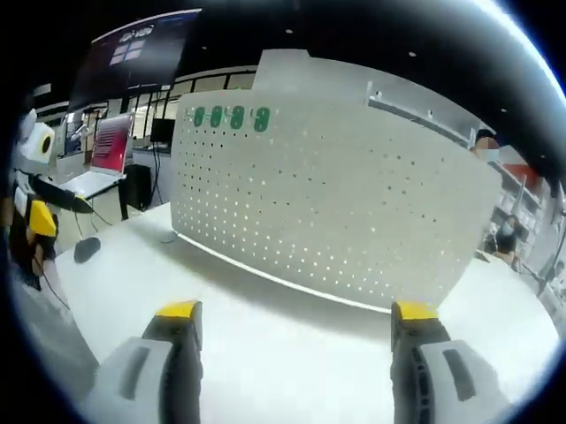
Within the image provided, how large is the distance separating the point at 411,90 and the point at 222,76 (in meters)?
3.696

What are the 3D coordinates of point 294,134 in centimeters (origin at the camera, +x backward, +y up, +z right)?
(-28.1, 13.3, 0.0)

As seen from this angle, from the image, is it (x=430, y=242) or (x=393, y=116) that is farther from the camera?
(x=430, y=242)

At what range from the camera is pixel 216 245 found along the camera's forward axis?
409 millimetres

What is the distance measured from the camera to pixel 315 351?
246mm

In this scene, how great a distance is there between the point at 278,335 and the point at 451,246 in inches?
13.93

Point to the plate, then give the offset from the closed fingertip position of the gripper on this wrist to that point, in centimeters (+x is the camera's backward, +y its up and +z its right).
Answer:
(335, 195), offset (-16.8, 9.0, 5.6)

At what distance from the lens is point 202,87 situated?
10.428ft

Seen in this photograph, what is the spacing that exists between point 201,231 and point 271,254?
0.187 meters

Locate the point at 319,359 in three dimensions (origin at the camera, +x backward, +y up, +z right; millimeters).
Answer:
(-230, -226, 40)

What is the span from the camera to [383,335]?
0.931 ft

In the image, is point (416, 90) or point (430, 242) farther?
point (416, 90)

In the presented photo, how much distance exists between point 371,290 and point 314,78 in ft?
9.626

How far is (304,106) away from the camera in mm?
260

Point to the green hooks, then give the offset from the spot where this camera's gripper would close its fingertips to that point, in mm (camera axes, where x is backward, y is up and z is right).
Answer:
[236, 117], offset (-169, 237, -117)

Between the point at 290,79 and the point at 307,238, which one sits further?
the point at 290,79

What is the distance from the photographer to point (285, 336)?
0.873 ft

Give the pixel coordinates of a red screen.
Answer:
(110, 146)

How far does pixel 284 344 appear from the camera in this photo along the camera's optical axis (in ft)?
0.819

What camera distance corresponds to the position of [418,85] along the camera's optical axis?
1.815 meters
